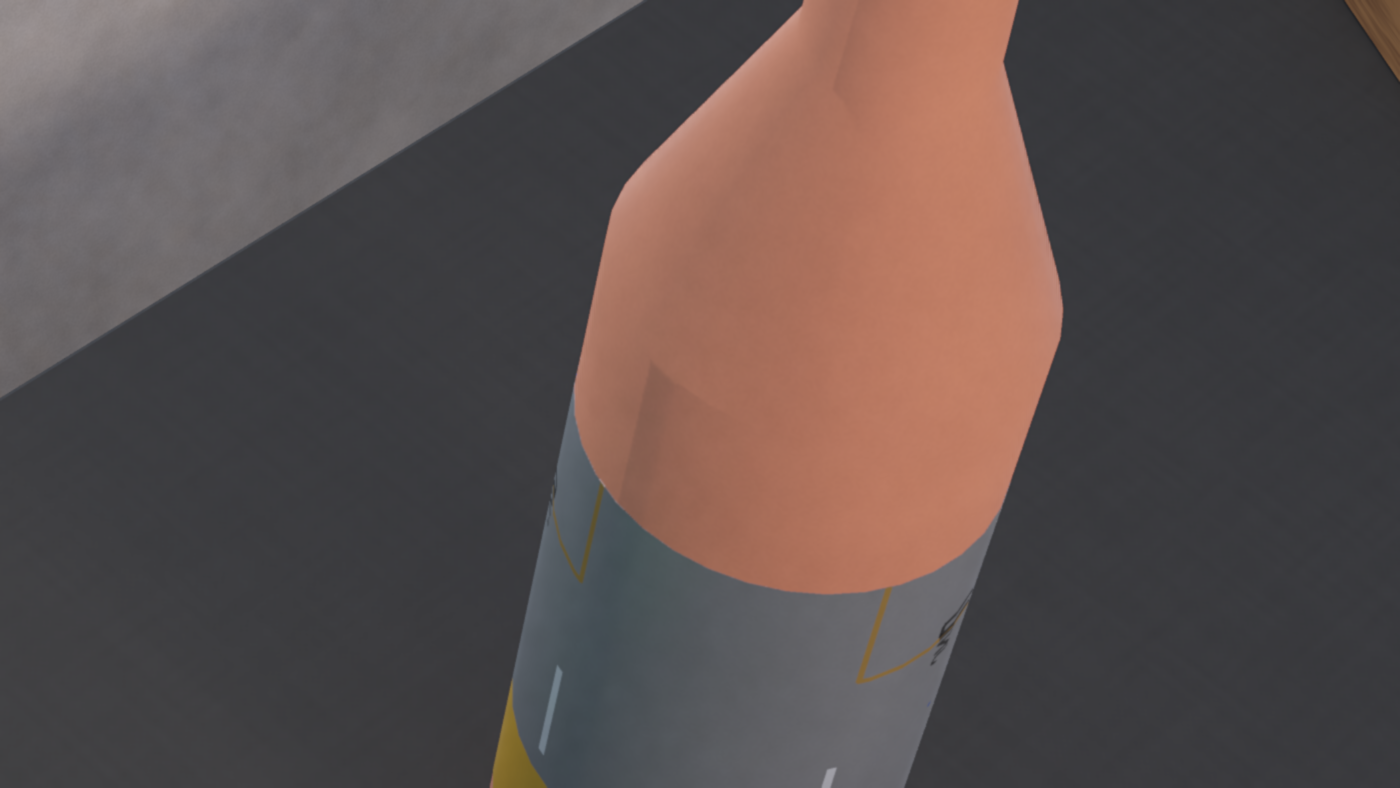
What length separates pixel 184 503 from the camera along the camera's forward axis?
0.796m

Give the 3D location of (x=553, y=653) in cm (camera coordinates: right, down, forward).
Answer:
(-2.6, 4.6, 65.7)

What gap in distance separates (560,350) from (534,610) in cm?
18.5

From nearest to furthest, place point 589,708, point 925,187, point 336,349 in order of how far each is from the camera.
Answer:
point 925,187, point 589,708, point 336,349

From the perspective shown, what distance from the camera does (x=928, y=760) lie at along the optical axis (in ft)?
2.570

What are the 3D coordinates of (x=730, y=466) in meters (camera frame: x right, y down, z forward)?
(0.005, 0.012, 0.593)

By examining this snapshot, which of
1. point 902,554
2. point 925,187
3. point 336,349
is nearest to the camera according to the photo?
point 925,187

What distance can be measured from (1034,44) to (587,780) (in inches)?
13.18

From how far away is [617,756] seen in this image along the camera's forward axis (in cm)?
65.5

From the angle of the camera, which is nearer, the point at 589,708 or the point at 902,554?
the point at 902,554

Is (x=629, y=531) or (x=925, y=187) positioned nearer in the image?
(x=925, y=187)

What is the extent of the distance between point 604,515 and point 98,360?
230 mm

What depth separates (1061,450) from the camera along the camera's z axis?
84.9cm

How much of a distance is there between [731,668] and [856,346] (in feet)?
0.246

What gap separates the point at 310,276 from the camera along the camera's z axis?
0.847m

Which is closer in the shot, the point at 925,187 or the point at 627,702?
the point at 925,187

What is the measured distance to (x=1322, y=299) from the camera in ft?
2.942

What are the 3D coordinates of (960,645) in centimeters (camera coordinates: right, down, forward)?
(5.6, 5.4, 80.6)

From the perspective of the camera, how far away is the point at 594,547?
629 millimetres

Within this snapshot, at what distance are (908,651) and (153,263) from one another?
58.8cm

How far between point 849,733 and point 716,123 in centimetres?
12.0

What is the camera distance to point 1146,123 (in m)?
0.928

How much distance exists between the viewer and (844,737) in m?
0.645
